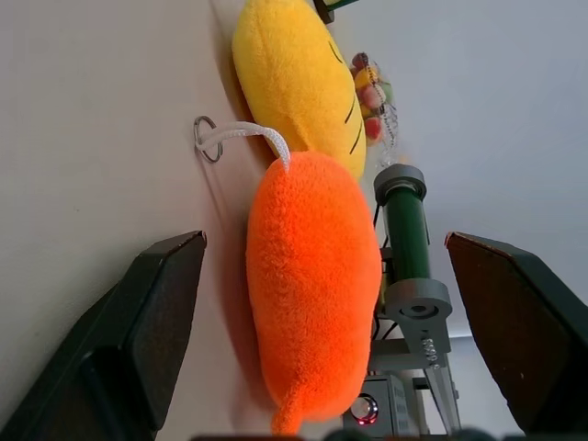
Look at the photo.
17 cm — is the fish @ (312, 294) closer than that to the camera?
Yes.

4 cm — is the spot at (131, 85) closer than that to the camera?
No.

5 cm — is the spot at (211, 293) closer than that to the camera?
No.

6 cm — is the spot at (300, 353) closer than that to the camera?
No.

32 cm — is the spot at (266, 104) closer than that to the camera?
Yes.

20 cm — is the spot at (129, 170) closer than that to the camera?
Yes.

